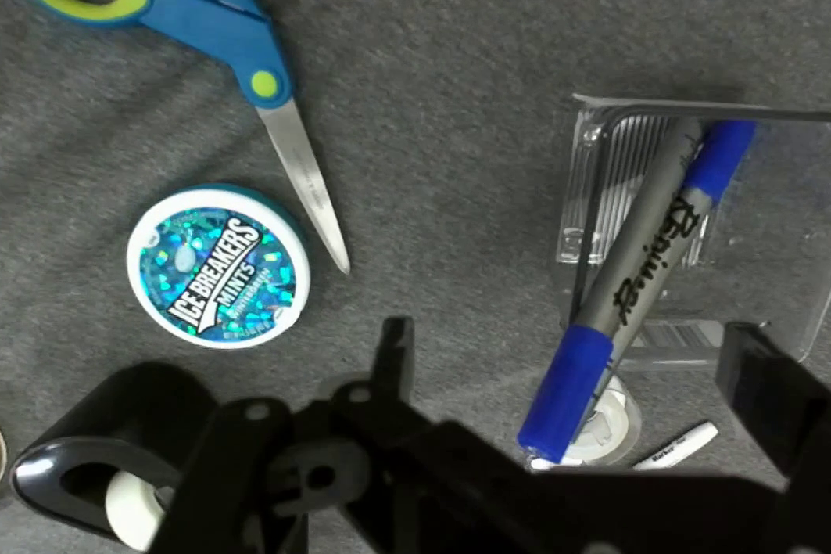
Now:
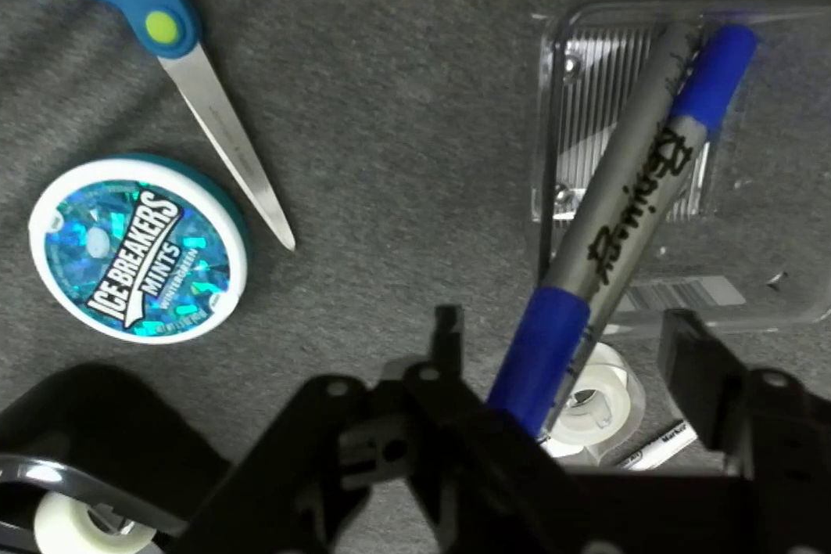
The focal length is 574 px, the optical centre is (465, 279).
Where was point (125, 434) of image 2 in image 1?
[186, 426]
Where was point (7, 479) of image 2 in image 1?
[90, 460]
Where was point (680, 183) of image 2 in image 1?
[688, 243]
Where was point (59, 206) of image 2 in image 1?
[157, 226]
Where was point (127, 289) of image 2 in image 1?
[204, 300]
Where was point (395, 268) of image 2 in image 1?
[433, 294]
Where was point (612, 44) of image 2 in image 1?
[635, 122]
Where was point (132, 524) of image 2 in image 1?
hidden
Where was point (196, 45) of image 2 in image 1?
[290, 99]
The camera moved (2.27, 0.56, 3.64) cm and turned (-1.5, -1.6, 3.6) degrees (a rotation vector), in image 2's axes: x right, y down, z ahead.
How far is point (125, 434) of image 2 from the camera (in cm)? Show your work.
Same point in image 1: (186, 426)
Lens distortion: small
With the camera's turn undone = (186, 426) rotated by (1.5, 1.6, -3.6) degrees = (216, 425)
Shift in x = 216 - 125 = 91 px
Pixels from centre = 216 - 465 = -249 px
Depth = (focal length * move right - pixels from centre * move ahead) / shift = (574 * 2.27 - (-249) * 3.64) / 91 = (1302.98 - (-906.36)) / 91 = 2209.34 / 91 = 24.3 cm
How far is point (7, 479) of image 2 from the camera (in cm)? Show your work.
Same point in image 1: (90, 460)
Lens distortion: small
With the camera's turn undone = (90, 460) rotated by (1.5, 1.6, -3.6) degrees = (127, 463)
Shift in x = 127 - 7 = 120 px
Pixels from centre = 127 - 465 = -338 px
Depth = (focal length * move right - pixels from centre * move ahead) / shift = (574 * 2.27 - (-338) * 3.64) / 120 = (1302.98 - (-1230.32)) / 120 = 2533.3 / 120 = 21.1 cm
